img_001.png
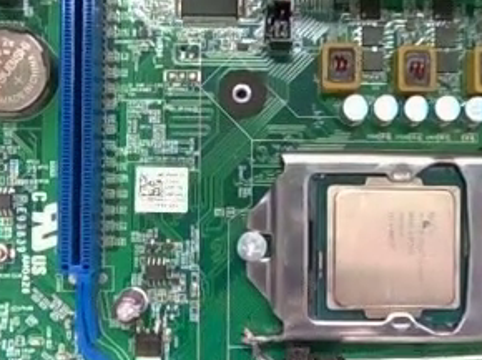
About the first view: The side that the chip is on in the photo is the right.
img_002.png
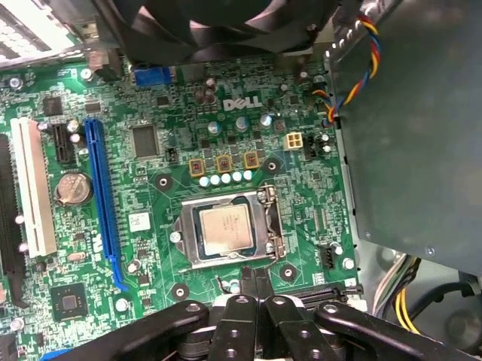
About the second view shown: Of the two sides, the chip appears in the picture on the left.
